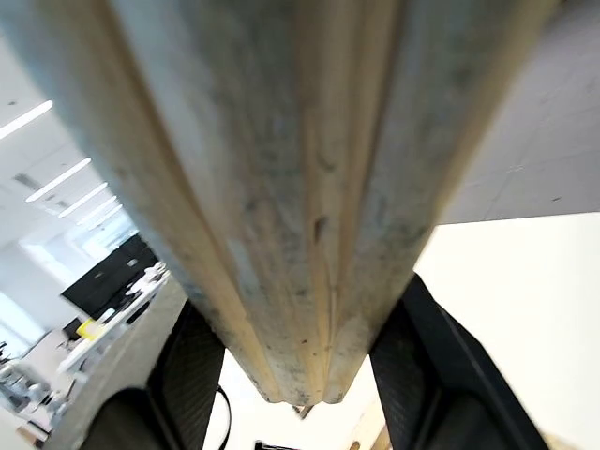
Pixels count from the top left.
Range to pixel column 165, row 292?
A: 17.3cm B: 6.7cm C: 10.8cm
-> B
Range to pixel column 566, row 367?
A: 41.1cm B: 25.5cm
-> B
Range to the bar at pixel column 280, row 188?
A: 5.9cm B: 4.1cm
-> B
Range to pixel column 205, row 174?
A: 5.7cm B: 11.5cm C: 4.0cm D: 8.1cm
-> C
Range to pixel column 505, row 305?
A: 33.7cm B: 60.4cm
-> A
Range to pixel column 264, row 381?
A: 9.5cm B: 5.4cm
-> A
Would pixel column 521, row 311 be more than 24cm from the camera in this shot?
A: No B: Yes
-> B
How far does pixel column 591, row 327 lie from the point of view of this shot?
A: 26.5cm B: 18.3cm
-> A
